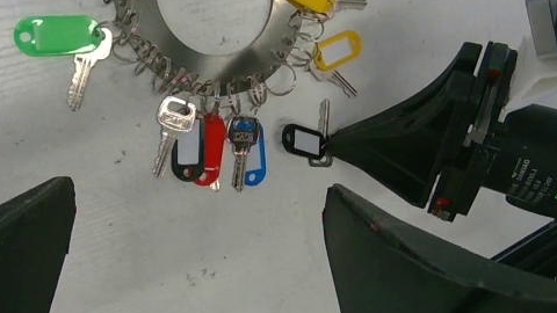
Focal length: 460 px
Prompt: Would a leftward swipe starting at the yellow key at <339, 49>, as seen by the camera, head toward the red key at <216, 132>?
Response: Yes.

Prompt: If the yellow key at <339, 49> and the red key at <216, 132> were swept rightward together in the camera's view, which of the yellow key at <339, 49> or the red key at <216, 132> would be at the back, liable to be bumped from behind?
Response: The red key.

